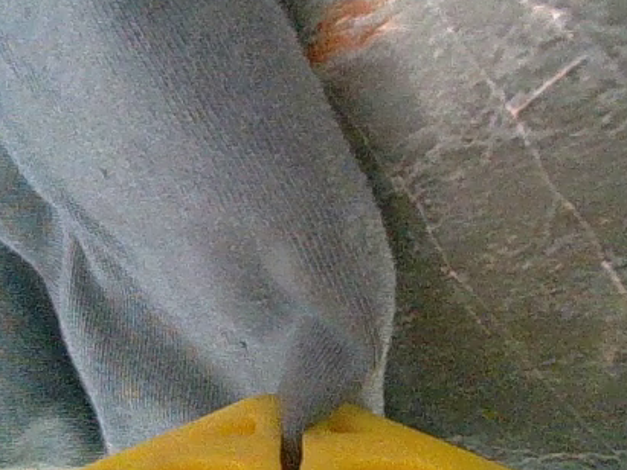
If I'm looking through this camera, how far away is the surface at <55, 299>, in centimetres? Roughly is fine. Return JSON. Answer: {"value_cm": 12}
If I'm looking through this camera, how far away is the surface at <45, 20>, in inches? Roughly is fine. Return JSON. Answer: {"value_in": 3}
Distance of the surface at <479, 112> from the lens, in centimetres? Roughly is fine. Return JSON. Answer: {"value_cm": 7}
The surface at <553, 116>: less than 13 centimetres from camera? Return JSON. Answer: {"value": true}
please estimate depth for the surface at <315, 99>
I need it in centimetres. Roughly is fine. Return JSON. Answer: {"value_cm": 7}
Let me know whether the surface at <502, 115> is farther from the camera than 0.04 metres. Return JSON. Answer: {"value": true}
